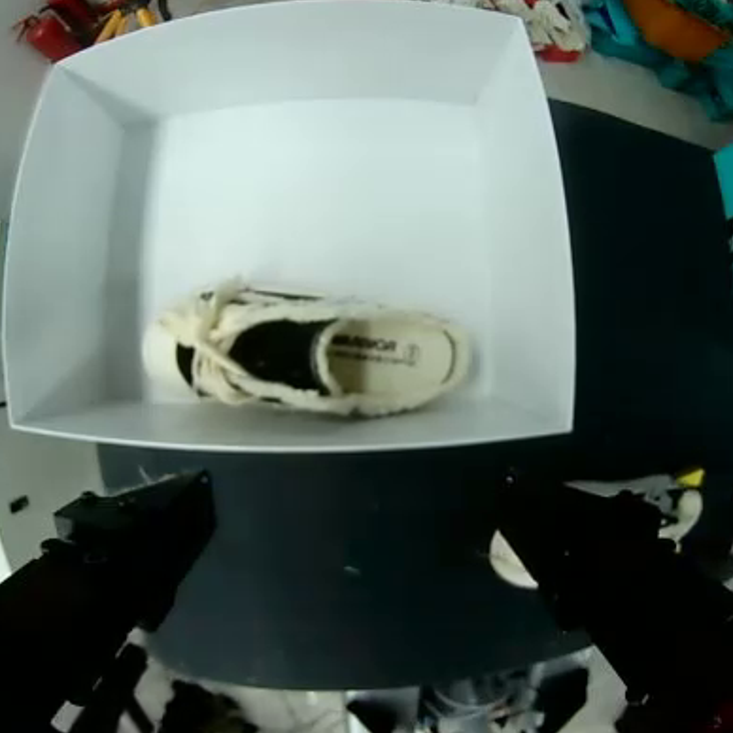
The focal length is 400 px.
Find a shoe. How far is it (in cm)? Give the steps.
Position in the image: (240, 346)
Endpoints: (298, 409), (313, 297)
Span in pixels = √((313 - 298)² + (409 - 297)²) = 113 px
Actual span ≈ 7.6 cm
Distance from the camera = focal length × actual span / span in pixels = 400 × 7.6 / 113 = 26.9 cm
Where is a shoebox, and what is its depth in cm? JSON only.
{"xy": [346, 148], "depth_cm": 34.1}
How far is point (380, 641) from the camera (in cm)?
34.7
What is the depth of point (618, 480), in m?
0.34
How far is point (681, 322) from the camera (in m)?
0.35
